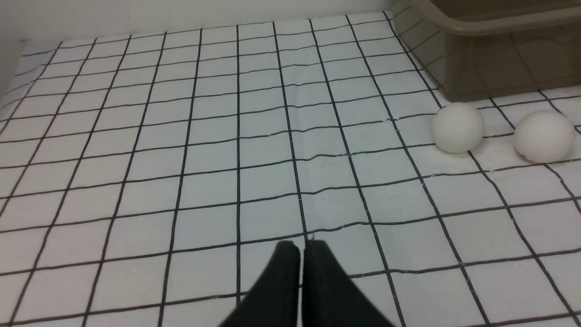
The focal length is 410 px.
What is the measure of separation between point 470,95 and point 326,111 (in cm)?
13.0

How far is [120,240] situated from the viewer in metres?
0.296

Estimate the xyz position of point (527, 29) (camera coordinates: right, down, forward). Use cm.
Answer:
(17.5, -10.4, 30.6)

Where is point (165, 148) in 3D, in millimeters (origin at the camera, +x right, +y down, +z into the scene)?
(-114, -18, 368)

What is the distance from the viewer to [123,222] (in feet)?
1.009

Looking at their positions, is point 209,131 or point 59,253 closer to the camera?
point 59,253

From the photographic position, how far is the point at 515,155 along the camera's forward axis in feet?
1.068

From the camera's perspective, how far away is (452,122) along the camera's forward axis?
0.317 metres

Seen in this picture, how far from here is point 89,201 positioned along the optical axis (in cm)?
32.6

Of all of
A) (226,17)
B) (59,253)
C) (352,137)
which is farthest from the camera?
(226,17)

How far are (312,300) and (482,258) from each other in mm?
210

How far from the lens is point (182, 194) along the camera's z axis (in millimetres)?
325

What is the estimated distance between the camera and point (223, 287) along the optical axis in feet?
0.862

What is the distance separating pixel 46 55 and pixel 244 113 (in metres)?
0.299

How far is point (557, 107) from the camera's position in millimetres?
369

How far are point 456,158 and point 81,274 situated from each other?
0.287m

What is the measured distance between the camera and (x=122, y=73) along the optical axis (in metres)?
0.472

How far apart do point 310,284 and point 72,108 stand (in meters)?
0.414

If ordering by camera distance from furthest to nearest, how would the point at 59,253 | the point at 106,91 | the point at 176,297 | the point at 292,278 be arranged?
the point at 106,91
the point at 59,253
the point at 176,297
the point at 292,278

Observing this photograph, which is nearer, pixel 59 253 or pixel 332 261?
pixel 332 261

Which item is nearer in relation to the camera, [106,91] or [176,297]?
[176,297]

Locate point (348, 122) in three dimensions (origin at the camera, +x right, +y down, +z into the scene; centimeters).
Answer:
(5.1, -4.2, 37.3)

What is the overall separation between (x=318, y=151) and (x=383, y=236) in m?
0.100
